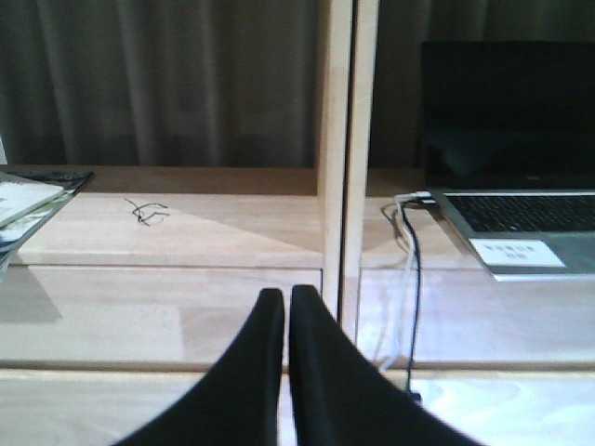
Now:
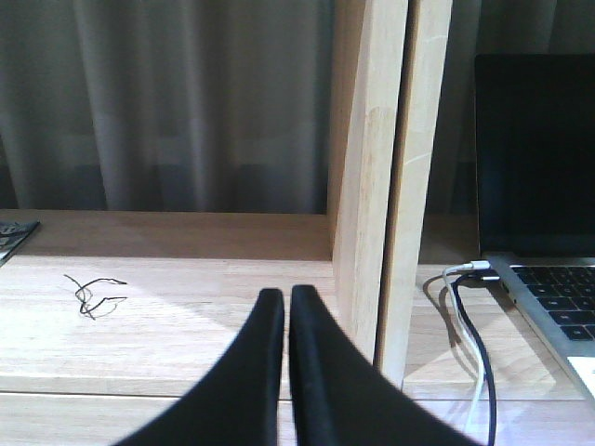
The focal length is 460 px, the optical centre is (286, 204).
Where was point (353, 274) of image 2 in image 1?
[325, 178]
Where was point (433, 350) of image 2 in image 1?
[382, 240]
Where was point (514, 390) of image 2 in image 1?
[434, 261]
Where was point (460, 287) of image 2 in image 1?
[407, 209]
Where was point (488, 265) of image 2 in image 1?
[428, 194]
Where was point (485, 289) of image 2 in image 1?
[425, 210]
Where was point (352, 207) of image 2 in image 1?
[325, 137]
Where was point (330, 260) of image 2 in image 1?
[315, 194]
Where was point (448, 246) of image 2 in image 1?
[404, 187]
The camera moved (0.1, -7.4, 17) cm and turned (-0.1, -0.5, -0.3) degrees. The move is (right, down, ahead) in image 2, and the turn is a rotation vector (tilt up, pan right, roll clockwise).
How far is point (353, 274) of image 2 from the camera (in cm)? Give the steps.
Same point in image 1: (325, 178)
Lens distortion: small
With the camera's turn undone = (325, 178) rotated by (0.1, 0.5, 0.3) degrees = (329, 177)
Parallax in y = 177 − 274 = -97 px
Pixels from centre = 177 − 204 = -27 px
Depth = (focal length × move down − pixels from centre × move ahead) / parallax = (460 × (-7.4) − (-27) × 17) / (-97) = (-3404 − (-459)) / (-97) = -2945 / (-97) = 30.4 cm
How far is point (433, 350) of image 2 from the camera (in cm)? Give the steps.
Same point in image 1: (382, 240)
Lens distortion: small
With the camera's turn undone = (382, 240) rotated by (0.1, 0.5, 0.3) degrees = (386, 240)
Parallax in y = 240 − 350 = -110 px
Pixels from centre = 240 − 204 = 36 px
Depth = (focal length × move down − pixels from centre × move ahead) / parallax = (460 × (-7.4) − 36 × 17) / (-110) = (-3404 − 612) / (-110) = -4016 / (-110) = 36.5 cm
